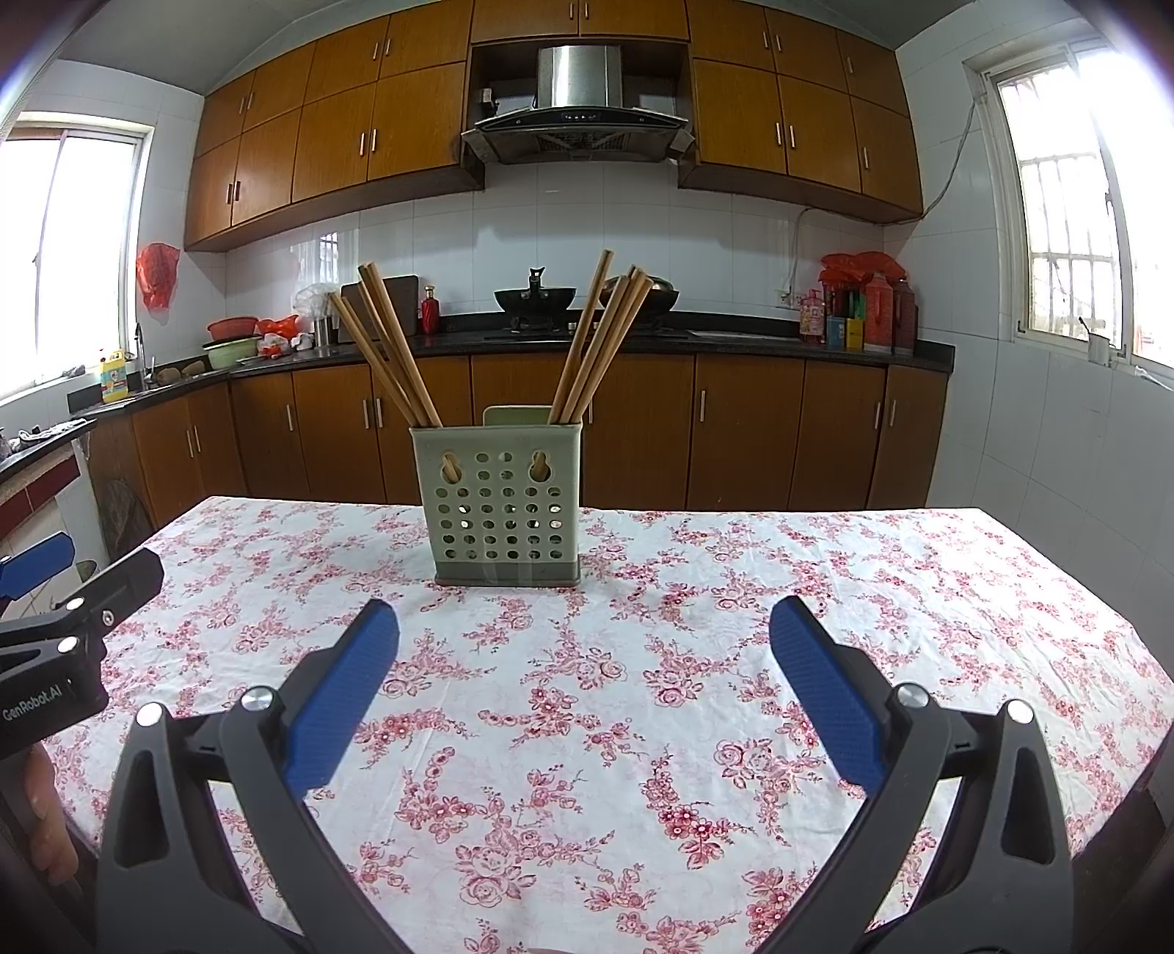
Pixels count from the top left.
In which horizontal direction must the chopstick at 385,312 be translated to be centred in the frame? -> right
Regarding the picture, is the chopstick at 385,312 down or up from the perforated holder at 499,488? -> up
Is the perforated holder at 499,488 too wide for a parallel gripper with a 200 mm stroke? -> no
